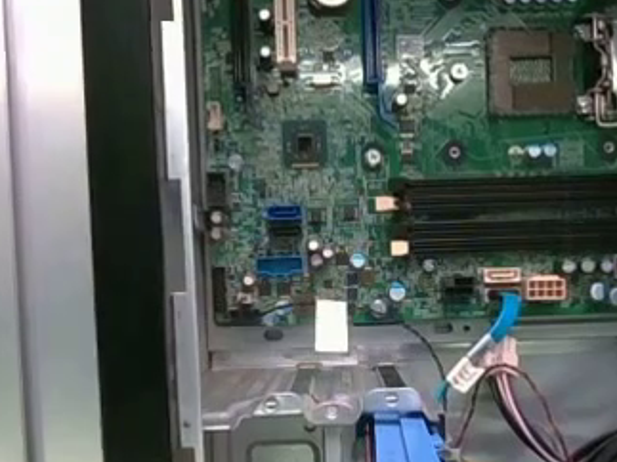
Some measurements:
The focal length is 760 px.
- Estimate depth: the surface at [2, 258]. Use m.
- I'd estimate 0.39 meters.
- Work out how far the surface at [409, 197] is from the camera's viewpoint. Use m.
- That's 0.36 meters.
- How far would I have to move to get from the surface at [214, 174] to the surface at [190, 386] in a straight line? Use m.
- About 0.16 meters apart.
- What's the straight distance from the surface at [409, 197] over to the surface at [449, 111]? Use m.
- It comes to 0.05 meters.
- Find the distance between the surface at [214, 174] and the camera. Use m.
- 0.36 meters, roughly.
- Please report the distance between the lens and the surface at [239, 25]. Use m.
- About 0.37 meters.
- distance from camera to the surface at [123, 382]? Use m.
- It's about 0.21 meters away.
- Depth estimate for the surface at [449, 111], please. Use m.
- 0.37 meters or so.
